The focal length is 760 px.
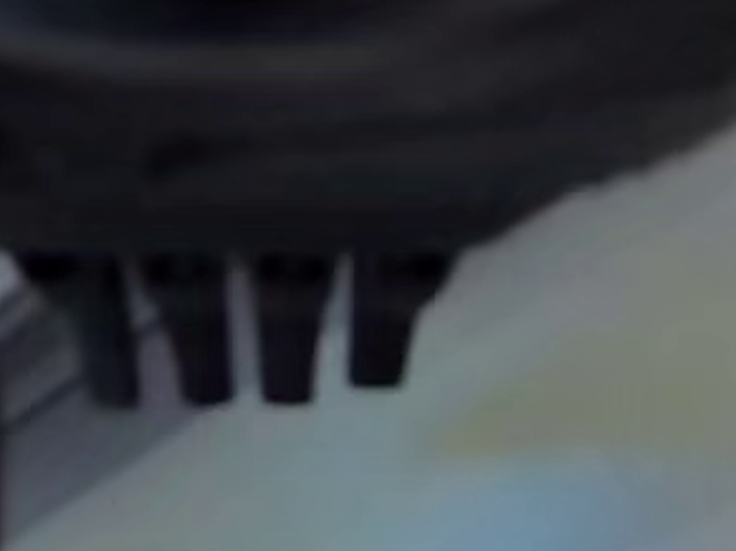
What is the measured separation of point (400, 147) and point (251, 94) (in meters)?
0.013

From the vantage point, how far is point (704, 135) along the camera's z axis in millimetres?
68

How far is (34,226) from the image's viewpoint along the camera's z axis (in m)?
0.067

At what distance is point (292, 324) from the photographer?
0.114m

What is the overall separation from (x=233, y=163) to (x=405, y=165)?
14 mm

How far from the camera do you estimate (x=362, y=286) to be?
0.363ft

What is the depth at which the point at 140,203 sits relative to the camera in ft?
0.219

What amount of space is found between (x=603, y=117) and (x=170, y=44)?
0.033 metres

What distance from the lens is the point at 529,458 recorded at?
0.329m

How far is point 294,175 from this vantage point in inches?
2.63

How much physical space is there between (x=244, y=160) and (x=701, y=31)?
3.4cm

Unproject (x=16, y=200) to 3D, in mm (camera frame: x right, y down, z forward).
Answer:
(-29, -6, 63)

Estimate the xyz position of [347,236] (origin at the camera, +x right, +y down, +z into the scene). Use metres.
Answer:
(-0.002, -0.004, 0.077)

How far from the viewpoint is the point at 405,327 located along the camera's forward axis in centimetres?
12.0

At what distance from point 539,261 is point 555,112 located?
12.25 inches

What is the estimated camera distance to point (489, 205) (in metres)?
0.074

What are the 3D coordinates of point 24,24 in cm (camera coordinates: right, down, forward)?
(-2.1, -1.5, 4.9)
